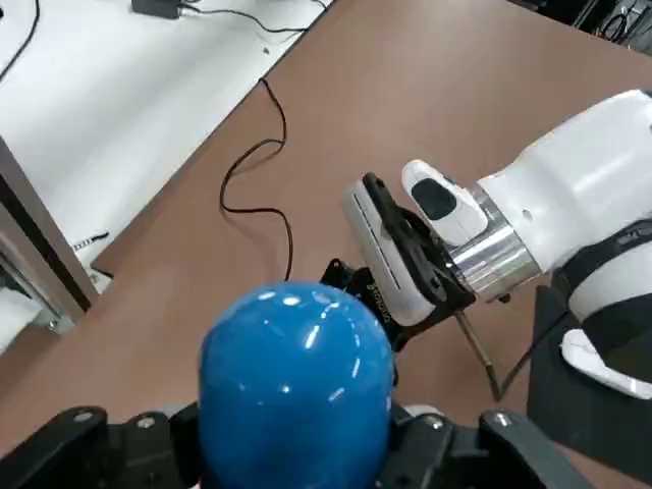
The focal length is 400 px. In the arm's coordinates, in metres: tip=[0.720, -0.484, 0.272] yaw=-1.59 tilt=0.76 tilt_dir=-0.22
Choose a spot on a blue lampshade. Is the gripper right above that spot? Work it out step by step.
Blue lampshade: at (295, 379)
Where the gripper would land: (307, 378)
Gap right in the picture ~ -0.010 m
Gap up in the picture ~ -0.018 m
Picture right, in the arm's axes = (cos(yaw), sin(yaw)) = (cos(-1.59), sin(-1.59)) = (-0.019, -1.000)
Picture up, in the arm's axes = (-sin(yaw), cos(yaw)) = (1.000, -0.019)
Move = gap right * picture right + gap up * picture up = -0.010 * (-0.019, -1.000) + (-0.018) * (1.000, -0.019) = (-0.018, 0.010) m
Target = tip + move = (0.720, -0.484) + (-0.018, 0.010) = (0.702, -0.474) m
Distance to move = sqrt((-0.018)**2 + 0.010**2) = 0.021 m
Lined up (within 0.02 m)? 0.021 >= 0.02, so no
